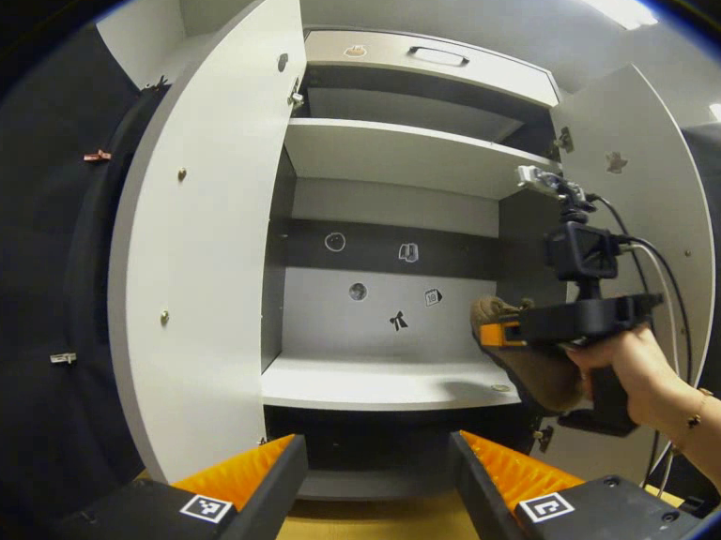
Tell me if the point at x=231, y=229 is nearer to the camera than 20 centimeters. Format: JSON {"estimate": false}
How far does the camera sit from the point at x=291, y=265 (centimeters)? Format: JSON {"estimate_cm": 64.9}
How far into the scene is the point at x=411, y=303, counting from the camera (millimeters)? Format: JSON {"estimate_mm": 658}
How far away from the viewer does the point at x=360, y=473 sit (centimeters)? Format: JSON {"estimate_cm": 40.2}
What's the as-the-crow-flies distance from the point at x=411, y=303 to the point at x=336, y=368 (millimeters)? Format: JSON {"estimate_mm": 245}
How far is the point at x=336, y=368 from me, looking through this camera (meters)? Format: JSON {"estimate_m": 0.515}
